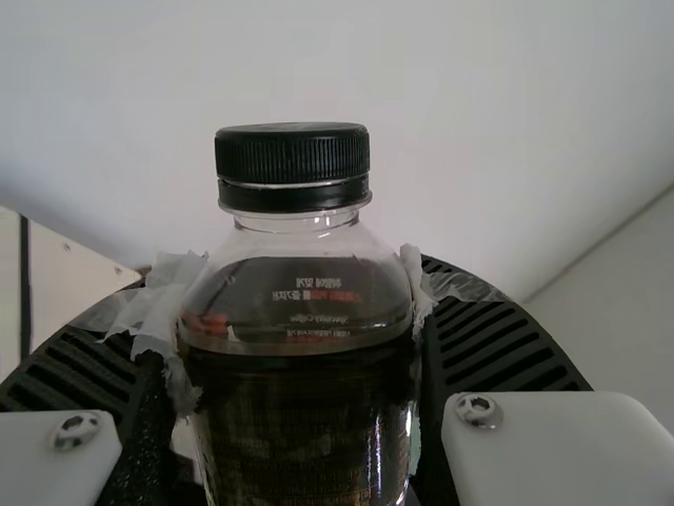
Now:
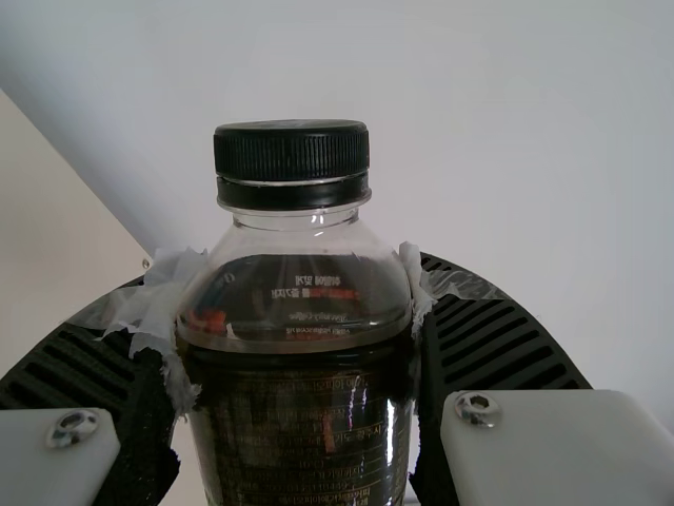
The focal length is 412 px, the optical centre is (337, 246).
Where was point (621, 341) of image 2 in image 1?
[499, 151]
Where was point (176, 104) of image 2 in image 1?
out of view
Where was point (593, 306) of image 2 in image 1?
[465, 117]
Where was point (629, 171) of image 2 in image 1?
out of view
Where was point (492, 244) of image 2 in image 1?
[338, 58]
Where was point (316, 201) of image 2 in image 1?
moved
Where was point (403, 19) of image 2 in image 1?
out of view
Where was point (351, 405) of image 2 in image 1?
moved
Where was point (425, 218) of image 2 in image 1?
[248, 36]
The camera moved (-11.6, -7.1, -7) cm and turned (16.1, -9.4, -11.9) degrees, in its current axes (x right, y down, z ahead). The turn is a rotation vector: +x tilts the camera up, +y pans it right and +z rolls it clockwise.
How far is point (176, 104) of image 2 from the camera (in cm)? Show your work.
Same point in image 1: out of view, so can't triangulate
Depth by eye ≈ 51.0 cm
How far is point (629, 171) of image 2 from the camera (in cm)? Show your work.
Same point in image 1: out of view, so can't triangulate
Depth by eye ≈ 57.4 cm
